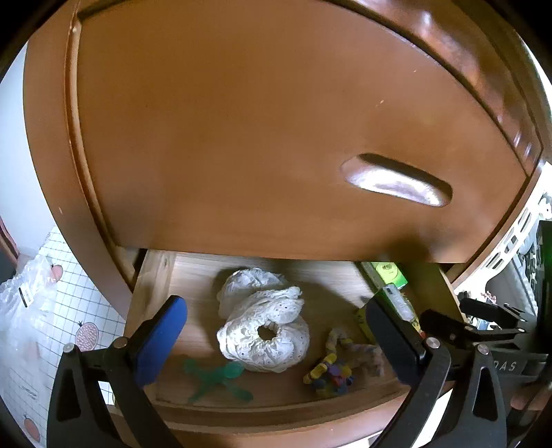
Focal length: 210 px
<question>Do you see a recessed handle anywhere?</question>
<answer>yep</answer>
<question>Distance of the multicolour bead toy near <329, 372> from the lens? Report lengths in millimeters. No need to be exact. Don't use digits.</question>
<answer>one hundred forty-seven millimetres</answer>
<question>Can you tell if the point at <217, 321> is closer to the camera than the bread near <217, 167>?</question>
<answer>not visible</answer>
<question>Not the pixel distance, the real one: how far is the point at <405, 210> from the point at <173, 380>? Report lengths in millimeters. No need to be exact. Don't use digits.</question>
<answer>two hundred twenty-six millimetres</answer>
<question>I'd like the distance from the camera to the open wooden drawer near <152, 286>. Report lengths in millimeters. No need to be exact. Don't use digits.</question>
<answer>one hundred fifty-four millimetres</answer>
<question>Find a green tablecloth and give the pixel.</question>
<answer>no green tablecloth in view</answer>
